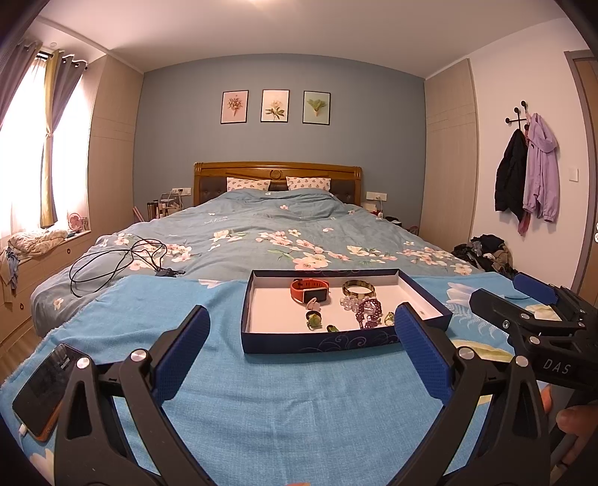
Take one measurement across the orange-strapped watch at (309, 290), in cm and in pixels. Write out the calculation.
True span: about 6.2 cm
Edges: (290, 292), (328, 290)
Span in pixels = sqrt((328 - 290)^2 + (292 - 290)^2) = 38 px
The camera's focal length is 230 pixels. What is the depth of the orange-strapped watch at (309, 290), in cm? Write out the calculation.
Distance from the camera = focal length * true span / span in pixels = 230 * 6.2 / 38 = 37.5 cm
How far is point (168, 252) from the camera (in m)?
0.832
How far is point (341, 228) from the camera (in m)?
1.358
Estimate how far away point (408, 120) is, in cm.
226.7
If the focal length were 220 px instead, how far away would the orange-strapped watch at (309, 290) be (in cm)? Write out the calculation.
Distance from the camera = focal length * true span / span in pixels = 220 * 6.2 / 38 = 35.9 cm
